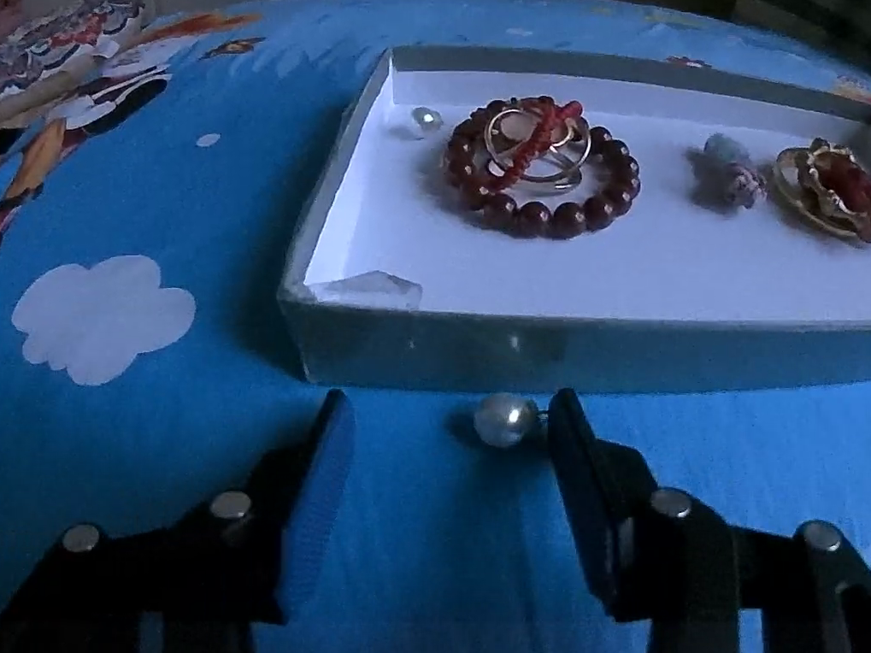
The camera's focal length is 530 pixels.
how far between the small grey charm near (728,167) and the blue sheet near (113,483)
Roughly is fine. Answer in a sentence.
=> As the crow flies, the small grey charm to the blue sheet is 24 cm.
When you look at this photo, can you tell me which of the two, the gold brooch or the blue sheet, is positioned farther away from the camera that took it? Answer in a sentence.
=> Between the gold brooch and the blue sheet, the object deeper in the scene is the gold brooch.
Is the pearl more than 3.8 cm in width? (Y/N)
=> N
